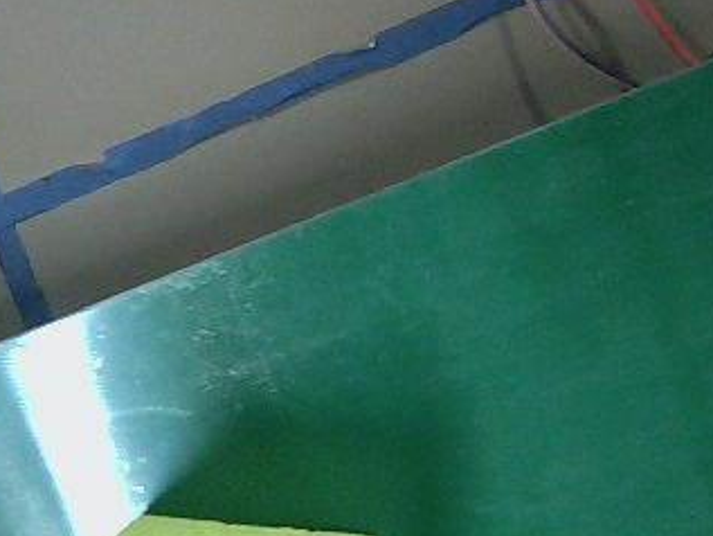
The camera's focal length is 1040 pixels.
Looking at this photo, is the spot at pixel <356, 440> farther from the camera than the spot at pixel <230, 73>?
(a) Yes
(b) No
b
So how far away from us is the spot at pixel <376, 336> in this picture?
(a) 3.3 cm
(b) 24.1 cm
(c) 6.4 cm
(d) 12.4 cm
b
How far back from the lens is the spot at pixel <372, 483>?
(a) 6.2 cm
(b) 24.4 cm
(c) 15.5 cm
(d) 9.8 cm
b
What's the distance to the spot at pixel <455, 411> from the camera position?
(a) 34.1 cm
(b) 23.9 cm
b
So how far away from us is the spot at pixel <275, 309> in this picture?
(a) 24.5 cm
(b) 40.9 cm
a
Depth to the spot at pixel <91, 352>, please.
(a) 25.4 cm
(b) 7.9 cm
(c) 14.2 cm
a
